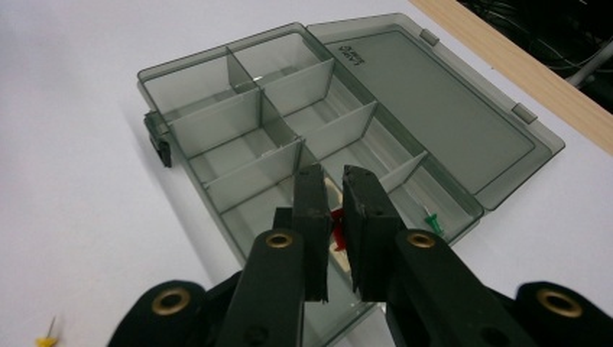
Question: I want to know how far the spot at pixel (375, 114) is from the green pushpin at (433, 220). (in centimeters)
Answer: About 8.3cm.

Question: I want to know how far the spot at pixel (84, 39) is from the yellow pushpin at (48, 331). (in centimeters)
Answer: About 23.2cm.

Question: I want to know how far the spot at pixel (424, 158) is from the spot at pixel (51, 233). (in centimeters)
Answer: About 23.0cm.

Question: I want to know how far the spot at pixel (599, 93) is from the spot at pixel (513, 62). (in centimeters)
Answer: About 153.3cm.

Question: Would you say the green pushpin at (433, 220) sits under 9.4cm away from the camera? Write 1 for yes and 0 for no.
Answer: 0

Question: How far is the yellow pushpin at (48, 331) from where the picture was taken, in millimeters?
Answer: Close to 160mm.

